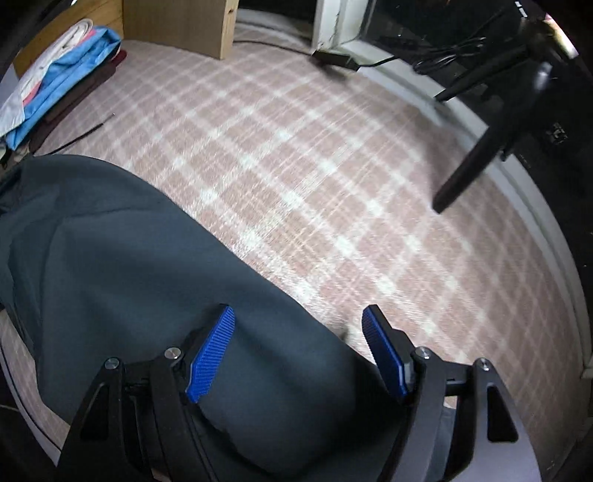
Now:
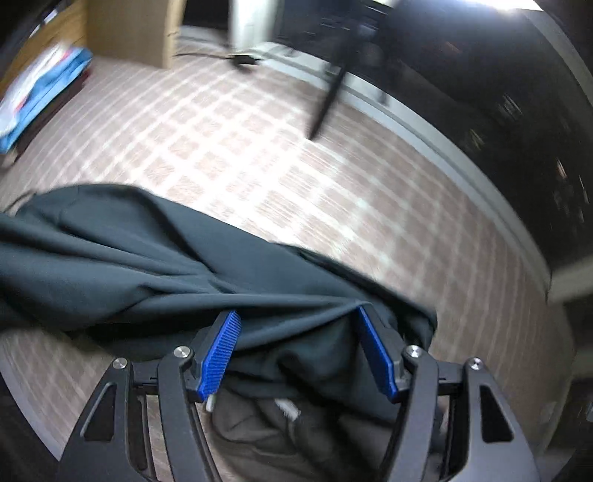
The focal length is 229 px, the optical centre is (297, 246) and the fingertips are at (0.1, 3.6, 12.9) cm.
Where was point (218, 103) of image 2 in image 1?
[301, 121]
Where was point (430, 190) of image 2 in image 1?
[534, 283]
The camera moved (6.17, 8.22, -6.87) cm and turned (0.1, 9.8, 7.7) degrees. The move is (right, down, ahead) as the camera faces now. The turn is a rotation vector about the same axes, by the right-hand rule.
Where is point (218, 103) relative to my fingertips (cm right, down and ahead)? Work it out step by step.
Match in image 1: (301, 121)
Lens distortion: too large to triangulate
Depth by eye ≈ 23.9 cm
Right of the camera ≈ -10.1 cm
Down from the camera ≈ -18.4 cm
From the fingertips = (right, down, depth) − fingertips = (-10.1, -18.4, 23.9) − (0.1, 3.6, 12.9) = (-10.2, -22.0, 11.0) cm
Would closing now pinch that exact spot? no
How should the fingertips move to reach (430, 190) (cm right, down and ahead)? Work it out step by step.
Match in image 1: (534, 283)
Lens distortion: too large to triangulate
Depth by eye ≈ 25.8 cm
Right of the camera ≈ 17.4 cm
Down from the camera ≈ -7.4 cm
From the fingertips = (right, down, depth) − fingertips = (17.4, -7.4, 25.8) − (0.1, 3.6, 12.9) = (17.3, -11.0, 12.9) cm
Would closing now pinch that exact spot? no
